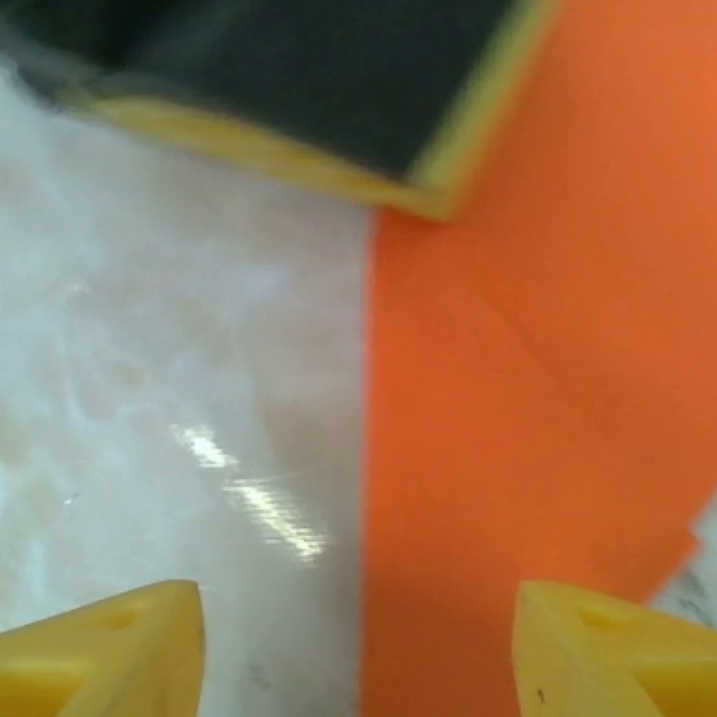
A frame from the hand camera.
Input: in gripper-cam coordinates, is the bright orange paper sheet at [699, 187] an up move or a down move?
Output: Up.
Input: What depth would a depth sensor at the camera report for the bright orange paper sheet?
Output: 0.175m.
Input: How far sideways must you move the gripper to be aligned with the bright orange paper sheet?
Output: 0.081m right.
